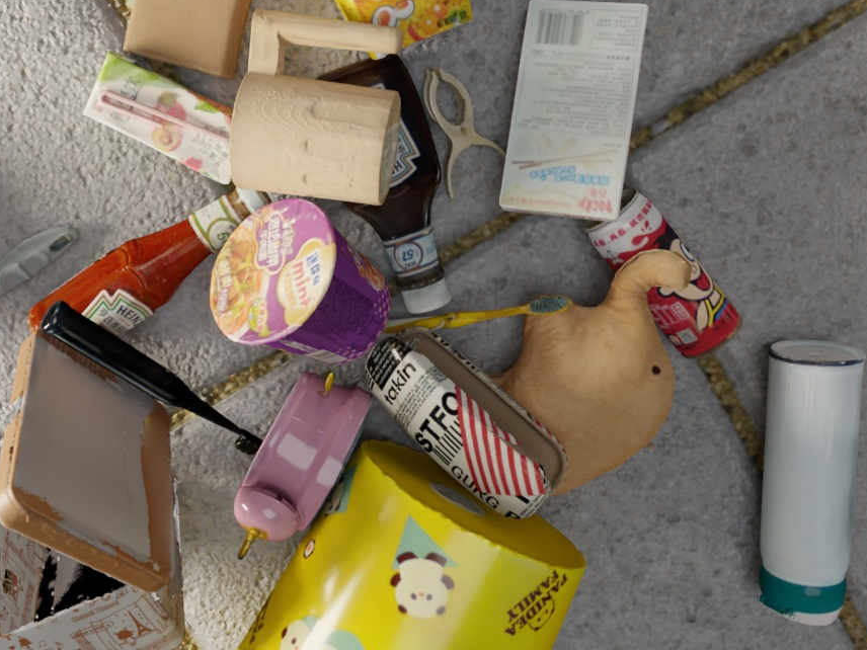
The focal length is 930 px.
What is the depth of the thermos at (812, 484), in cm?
73.9
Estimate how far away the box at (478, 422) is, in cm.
68.2
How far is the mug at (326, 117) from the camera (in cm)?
64.0
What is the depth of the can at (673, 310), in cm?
71.3
